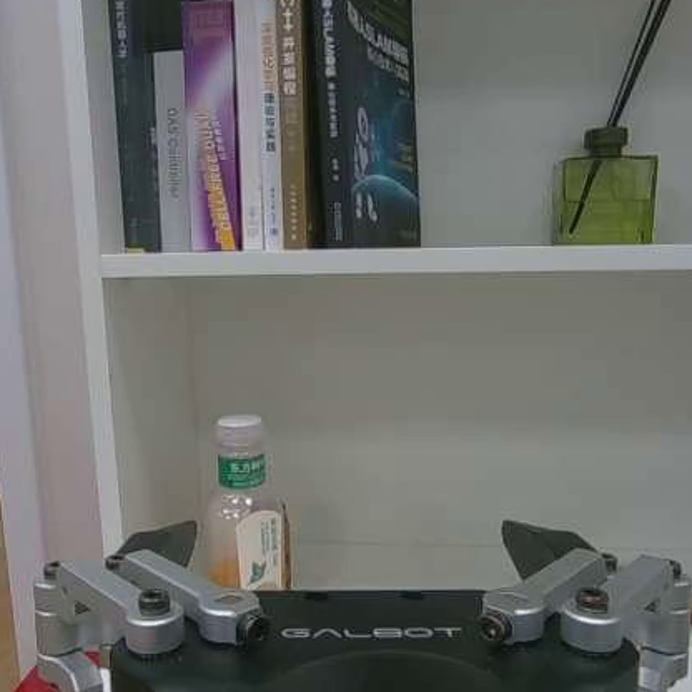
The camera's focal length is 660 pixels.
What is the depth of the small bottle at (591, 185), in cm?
62.7
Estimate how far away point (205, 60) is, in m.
0.533
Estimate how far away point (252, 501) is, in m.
0.560
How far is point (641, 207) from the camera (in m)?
0.647
